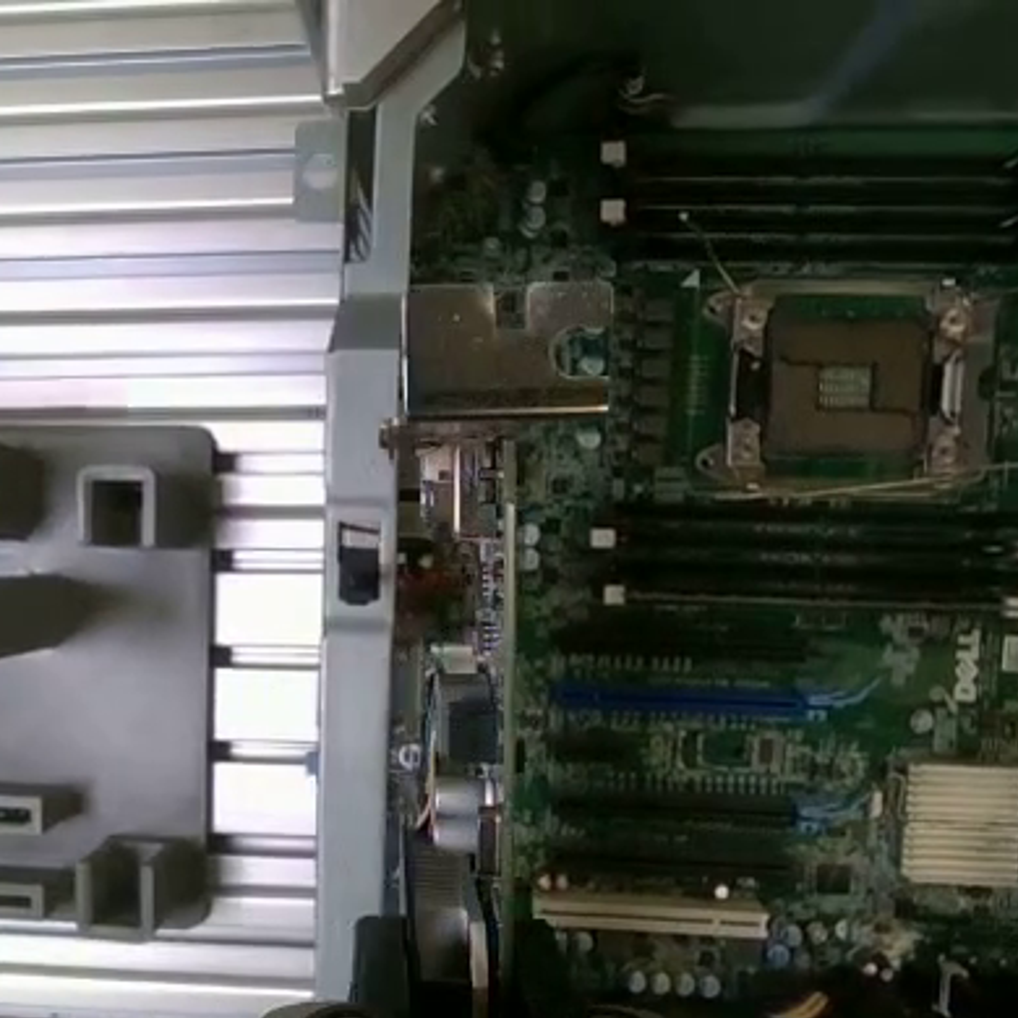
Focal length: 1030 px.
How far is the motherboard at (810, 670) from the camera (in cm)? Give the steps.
Real size ≈ 30.6 cm
Edge pixels: (810, 131), (810, 972)
Size in pixels = 972 − 131 = 841 px
Depth = focal length × real size / size in pixels = 1030 × 30.6 / 841 = 37.5 cm
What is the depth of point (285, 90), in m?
0.40
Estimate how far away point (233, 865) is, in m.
0.42
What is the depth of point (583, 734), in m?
0.39
